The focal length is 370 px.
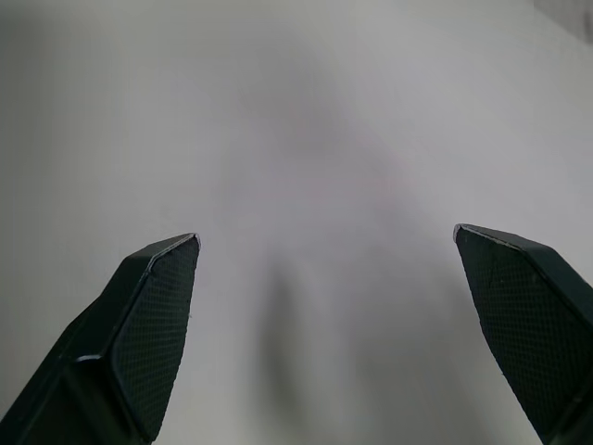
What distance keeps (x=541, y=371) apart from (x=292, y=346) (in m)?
0.090

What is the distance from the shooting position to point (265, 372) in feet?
0.441

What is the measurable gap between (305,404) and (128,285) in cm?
9.1

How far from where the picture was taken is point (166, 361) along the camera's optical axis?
7.5 cm

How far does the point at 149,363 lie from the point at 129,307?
1.3 centimetres

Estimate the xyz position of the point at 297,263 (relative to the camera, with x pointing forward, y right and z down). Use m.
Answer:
(0.161, 0.003, 0.018)

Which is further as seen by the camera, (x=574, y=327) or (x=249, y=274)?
(x=249, y=274)

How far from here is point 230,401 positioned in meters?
0.125

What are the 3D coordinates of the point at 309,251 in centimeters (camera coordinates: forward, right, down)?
(16.5, 0.8, 1.3)

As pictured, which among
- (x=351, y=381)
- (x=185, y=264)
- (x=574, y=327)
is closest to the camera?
(x=574, y=327)

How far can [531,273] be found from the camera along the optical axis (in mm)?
68

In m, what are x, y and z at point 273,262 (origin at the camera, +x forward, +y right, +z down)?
(0.160, -0.008, 0.018)

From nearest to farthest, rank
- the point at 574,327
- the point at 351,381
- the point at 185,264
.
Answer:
the point at 574,327 → the point at 185,264 → the point at 351,381

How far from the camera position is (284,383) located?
134mm

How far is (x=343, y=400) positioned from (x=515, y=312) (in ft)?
0.257

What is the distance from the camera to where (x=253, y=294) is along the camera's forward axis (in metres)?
0.151

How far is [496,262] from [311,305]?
83 mm

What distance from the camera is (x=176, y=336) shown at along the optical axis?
0.267 ft

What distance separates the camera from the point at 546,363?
2.54 inches

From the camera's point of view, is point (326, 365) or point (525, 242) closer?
point (525, 242)

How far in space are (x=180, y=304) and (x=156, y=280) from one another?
16 mm

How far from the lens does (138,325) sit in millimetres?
64

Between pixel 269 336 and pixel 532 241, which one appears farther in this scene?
pixel 269 336
